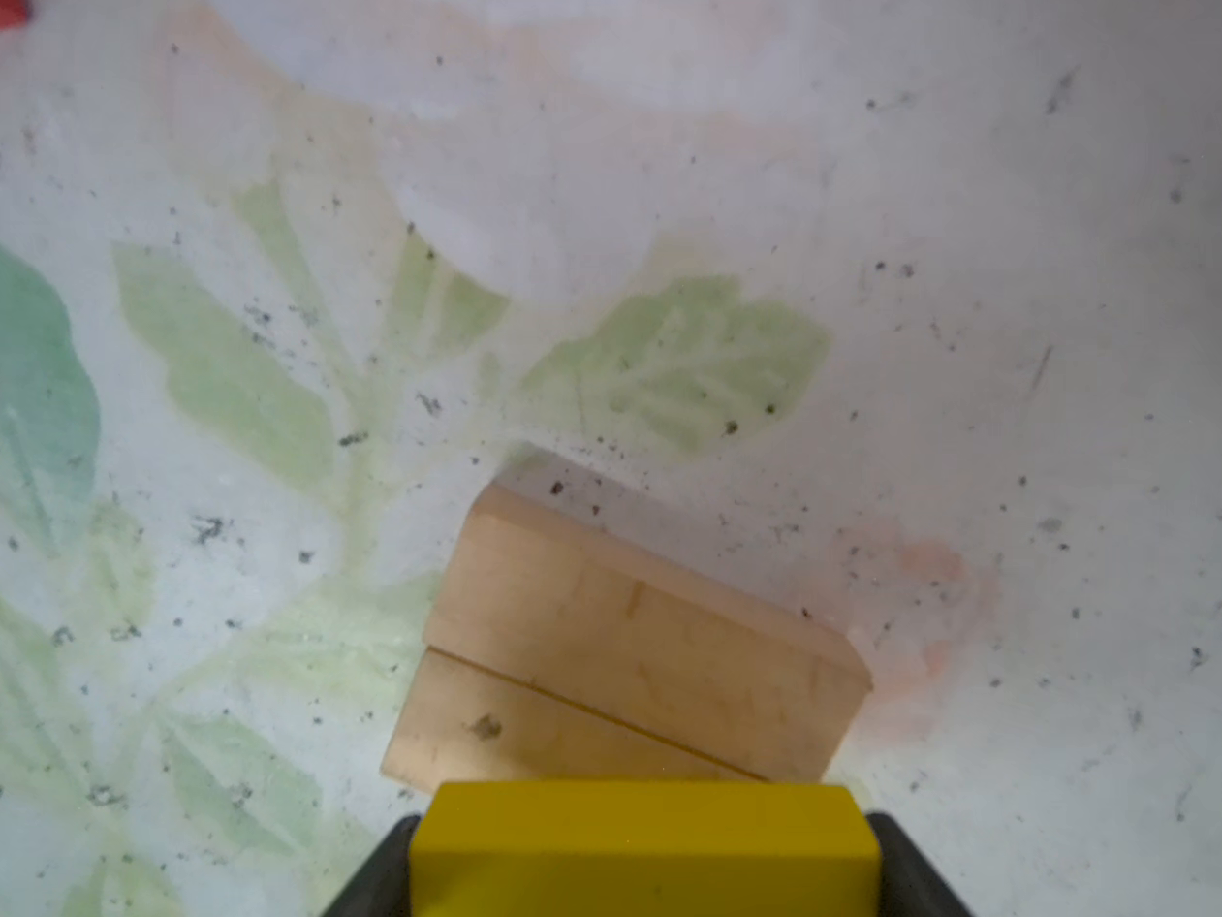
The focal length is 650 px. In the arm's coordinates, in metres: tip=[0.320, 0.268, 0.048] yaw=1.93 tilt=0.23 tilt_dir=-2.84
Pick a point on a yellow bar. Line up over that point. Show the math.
Yellow bar: at (645, 903)
Spot straight below the gripper: (639, 854)
Offset right in the picture ~ 0.000 m
Offset up in the picture ~ 0.004 m
Picture right, in the arm's axes = (cos(yaw), sin(yaw)) = (cos(1.93), sin(1.93)) = (-0.352, 0.936)
Picture up, in the arm's axes = (-sin(yaw), cos(yaw)) = (-0.936, -0.352)
Move = offset right * picture right + offset up * picture up = 0.000 * (-0.352, 0.936) + 0.004 * (-0.936, -0.352) = (-0.004, -0.001) m
Goal = tip + move = (0.320, 0.268) + (-0.004, -0.001) = (0.316, 0.267) m
Length of the move = sqrt((-0.004)**2 + (-0.001)**2) = 0.004 m
Lined up already (within 0.02 m)? 0.004 < 0.02, so yes
